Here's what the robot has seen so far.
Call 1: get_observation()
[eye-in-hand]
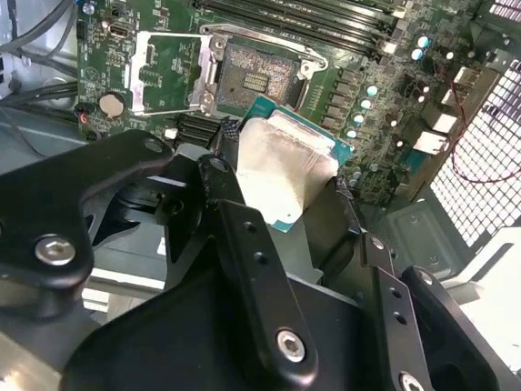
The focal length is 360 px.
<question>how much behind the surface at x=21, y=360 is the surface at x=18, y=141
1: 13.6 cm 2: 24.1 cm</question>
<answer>2</answer>
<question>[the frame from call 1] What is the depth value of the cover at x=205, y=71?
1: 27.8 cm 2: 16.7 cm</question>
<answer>1</answer>
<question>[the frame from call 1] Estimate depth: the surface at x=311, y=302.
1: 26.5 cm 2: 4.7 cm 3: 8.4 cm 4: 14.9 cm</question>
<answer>3</answer>
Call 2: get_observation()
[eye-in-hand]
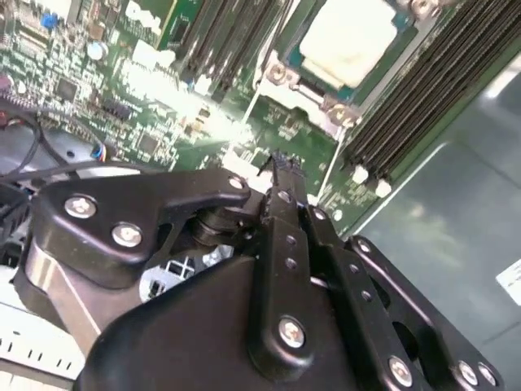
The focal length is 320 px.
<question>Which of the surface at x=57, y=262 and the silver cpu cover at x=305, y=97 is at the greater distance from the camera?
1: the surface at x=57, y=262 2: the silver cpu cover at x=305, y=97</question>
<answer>2</answer>
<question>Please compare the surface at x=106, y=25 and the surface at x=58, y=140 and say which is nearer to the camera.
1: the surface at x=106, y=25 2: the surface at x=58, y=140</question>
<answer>1</answer>
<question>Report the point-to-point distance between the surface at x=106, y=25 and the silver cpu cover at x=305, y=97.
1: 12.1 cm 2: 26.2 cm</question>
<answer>1</answer>
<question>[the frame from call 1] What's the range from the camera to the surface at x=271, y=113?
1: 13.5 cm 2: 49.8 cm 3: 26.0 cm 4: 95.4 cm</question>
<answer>1</answer>
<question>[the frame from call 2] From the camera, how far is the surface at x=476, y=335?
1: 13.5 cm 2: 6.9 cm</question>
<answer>1</answer>
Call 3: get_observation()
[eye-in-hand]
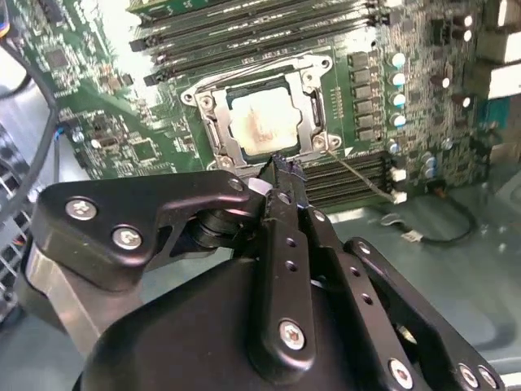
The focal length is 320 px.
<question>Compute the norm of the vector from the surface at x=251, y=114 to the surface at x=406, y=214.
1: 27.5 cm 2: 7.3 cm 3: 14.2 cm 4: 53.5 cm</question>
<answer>3</answer>
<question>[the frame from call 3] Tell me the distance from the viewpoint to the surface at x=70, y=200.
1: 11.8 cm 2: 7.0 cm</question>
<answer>2</answer>
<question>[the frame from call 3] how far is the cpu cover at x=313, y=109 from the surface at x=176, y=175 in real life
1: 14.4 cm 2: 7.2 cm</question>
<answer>1</answer>
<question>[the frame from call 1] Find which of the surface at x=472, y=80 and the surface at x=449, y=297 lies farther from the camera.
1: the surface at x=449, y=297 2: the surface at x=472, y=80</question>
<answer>2</answer>
